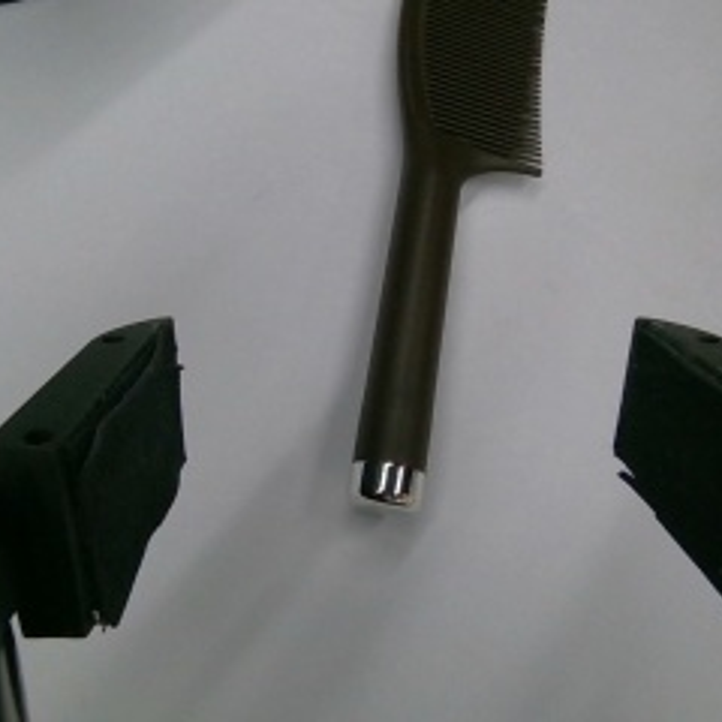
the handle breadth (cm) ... 1.7
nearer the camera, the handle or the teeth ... handle
